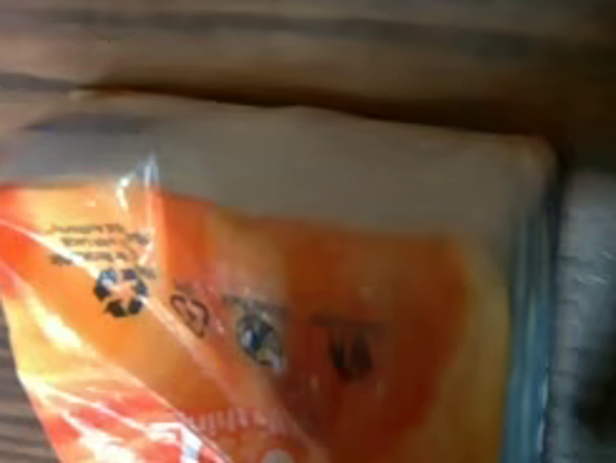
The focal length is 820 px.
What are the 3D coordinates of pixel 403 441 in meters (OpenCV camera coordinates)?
(0.009, 0.020, 0.076)

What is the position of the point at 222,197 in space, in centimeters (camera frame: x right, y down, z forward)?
(-0.7, -0.3, 7.6)

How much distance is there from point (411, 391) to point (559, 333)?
0.90 inches

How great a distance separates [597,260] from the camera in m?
0.08

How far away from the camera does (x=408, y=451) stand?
76 millimetres

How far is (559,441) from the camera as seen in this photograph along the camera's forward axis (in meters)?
0.10

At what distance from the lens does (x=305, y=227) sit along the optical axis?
0.239ft

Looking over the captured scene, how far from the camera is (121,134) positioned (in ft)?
0.28

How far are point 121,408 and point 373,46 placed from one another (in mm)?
46

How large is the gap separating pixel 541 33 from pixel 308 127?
24 millimetres

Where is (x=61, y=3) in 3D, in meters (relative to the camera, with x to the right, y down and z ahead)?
(-0.024, -0.023, 0.089)

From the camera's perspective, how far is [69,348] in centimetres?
8.9

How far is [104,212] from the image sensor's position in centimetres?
8.0

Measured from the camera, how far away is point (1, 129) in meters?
0.10

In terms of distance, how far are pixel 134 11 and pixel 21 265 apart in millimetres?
28

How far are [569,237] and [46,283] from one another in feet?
0.17

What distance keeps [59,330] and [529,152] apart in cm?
5.1

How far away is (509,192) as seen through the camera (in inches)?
2.80
